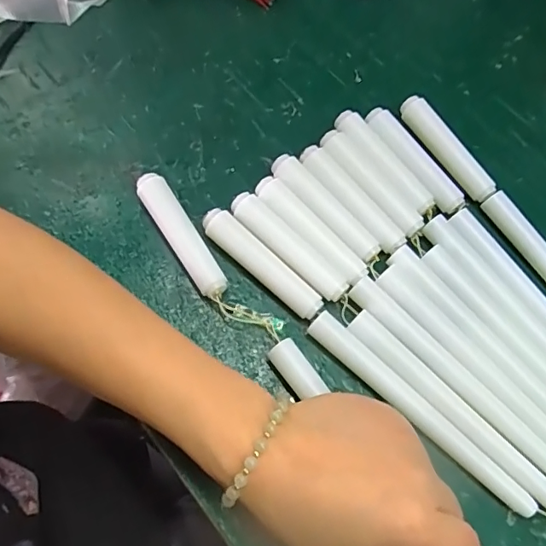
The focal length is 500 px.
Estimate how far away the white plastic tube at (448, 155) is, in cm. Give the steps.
Opposite edges: (405, 100), (489, 196)
True span ≈ 8.7 cm
Span in the image = √((489 - 405)² + (196 - 100)²) = 128 px
Distance = focal length × true span / span in the image = 500 × 8.7 / 128 = 34.0 cm
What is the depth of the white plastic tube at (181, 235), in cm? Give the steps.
Opposite edges: (143, 174), (220, 295)
True span ≈ 8.9 cm
Span in the image = √((220 - 143)² + (295 - 174)²) = 143 px
Distance = focal length × true span / span in the image = 500 × 8.9 / 143 = 31.1 cm
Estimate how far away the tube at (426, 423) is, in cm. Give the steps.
Opposite edges: (315, 319), (534, 515)
True span ≈ 16.4 cm
Span in the image = √((534 - 315)² + (515 - 319)²) = 294 px
Distance = focal length × true span / span in the image = 500 × 16.4 / 294 = 27.9 cm
